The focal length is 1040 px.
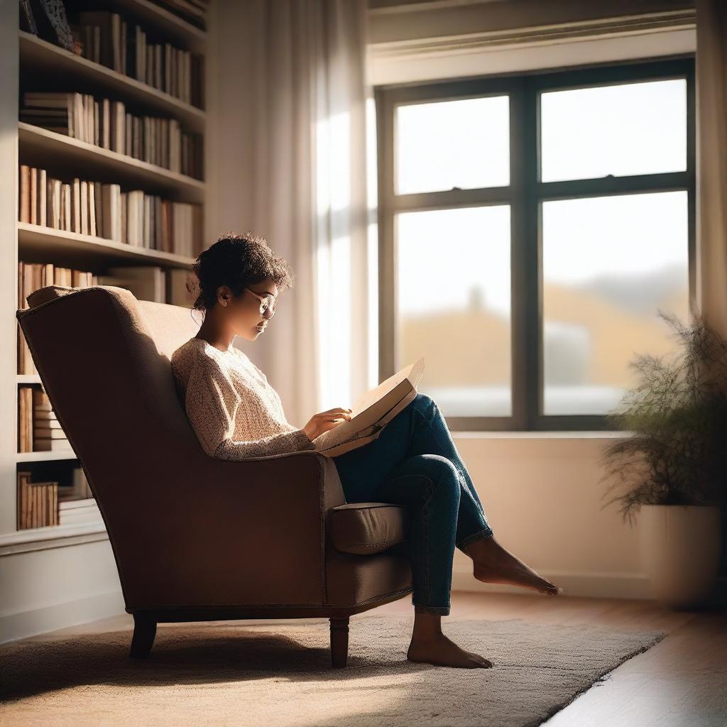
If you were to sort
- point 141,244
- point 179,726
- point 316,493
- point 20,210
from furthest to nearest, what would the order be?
point 141,244
point 20,210
point 316,493
point 179,726

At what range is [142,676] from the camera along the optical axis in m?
2.54

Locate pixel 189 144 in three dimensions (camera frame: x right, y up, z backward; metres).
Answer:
(-0.73, 0.92, -4.37)

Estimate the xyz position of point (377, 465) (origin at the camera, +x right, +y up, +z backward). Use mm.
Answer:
(36, -265, -2709)

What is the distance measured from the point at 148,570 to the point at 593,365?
2.36 metres

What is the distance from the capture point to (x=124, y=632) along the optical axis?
321 centimetres

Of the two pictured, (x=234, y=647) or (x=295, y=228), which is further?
(x=295, y=228)

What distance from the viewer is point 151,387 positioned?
2607 mm

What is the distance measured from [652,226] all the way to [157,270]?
79.5 inches

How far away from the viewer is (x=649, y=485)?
147 inches

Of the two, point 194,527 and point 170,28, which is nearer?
point 194,527

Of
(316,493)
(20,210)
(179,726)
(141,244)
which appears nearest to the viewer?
(179,726)

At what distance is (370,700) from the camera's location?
7.32 ft

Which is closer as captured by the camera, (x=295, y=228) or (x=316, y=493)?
(x=316, y=493)

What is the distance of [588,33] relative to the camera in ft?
13.4

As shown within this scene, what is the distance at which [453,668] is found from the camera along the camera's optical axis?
254 centimetres

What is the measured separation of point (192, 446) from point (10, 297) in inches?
39.2

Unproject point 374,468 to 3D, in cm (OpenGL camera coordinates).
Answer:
(3, -27, -271)

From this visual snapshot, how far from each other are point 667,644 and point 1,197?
2.40m

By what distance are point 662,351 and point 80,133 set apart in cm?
240

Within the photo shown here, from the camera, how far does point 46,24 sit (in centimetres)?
352

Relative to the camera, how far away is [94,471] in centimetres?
267

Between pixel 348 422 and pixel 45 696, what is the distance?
36.6 inches
